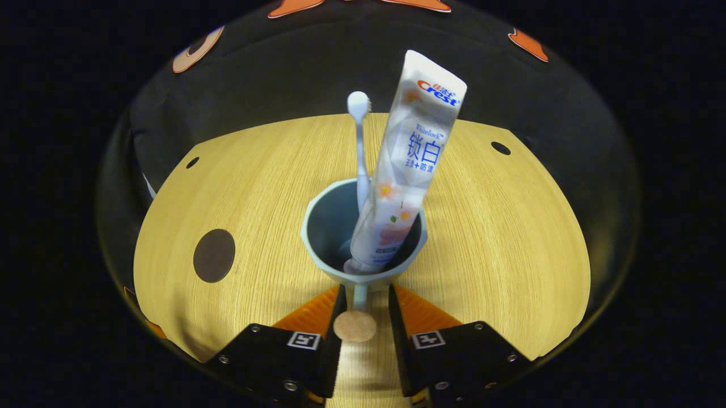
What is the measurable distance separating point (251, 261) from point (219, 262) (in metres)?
0.064

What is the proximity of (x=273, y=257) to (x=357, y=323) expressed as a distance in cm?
15.7

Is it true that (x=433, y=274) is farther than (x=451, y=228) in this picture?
No

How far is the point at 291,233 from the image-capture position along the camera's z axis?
0.707 feet

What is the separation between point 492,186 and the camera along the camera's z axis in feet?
0.832

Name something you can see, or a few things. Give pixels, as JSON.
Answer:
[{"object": "cup", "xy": [326, 234]}]

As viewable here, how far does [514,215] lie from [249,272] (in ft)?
1.285

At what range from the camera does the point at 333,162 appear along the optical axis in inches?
11.72

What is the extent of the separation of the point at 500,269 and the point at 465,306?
72mm

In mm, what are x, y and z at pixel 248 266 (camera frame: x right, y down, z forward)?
(-150, 84, 188)

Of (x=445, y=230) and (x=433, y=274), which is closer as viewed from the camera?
(x=433, y=274)

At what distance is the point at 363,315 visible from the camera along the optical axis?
88 mm

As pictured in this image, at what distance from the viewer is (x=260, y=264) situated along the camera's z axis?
190mm

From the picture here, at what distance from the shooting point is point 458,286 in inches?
6.53

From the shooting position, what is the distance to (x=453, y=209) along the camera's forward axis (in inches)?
9.01

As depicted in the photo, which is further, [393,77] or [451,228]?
[393,77]

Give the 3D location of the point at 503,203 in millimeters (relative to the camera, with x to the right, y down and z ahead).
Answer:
(225, -9, 229)

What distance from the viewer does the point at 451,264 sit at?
18.2 cm
